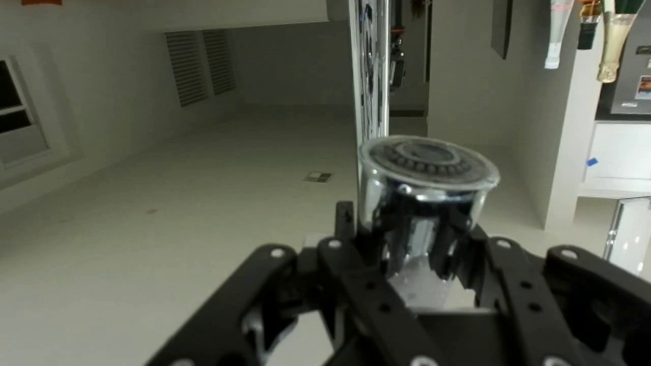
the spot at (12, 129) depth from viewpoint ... 14.2 ft
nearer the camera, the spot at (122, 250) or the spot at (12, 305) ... the spot at (12, 305)
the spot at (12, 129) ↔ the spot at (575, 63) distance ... 18.7 ft
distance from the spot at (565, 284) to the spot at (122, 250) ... 12.3 ft
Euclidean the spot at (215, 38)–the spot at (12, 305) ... 19.5 ft
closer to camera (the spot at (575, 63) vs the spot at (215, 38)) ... the spot at (575, 63)
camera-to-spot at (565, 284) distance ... 0.4 ft
